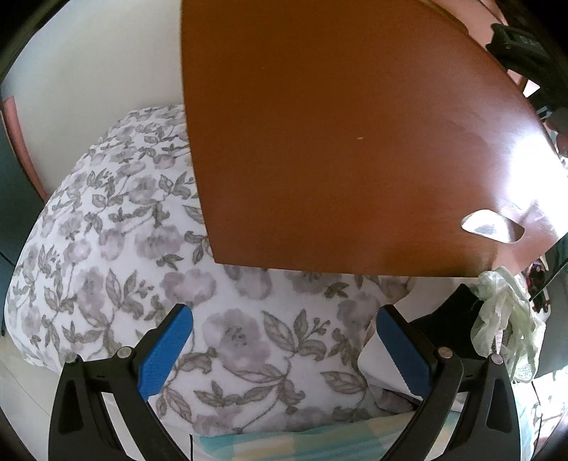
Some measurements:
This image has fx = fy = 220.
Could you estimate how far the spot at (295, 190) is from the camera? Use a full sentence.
Looking through the camera, the spot at (295, 190) is about 8.1 centimeters away.
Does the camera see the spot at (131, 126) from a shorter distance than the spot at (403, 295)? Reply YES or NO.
NO.
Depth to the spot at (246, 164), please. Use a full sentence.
Seen from the camera, the spot at (246, 164) lies at a depth of 7.1 centimeters.
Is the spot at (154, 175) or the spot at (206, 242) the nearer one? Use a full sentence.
Of the spot at (154, 175) and the spot at (206, 242), the lower depth value goes to the spot at (206, 242).
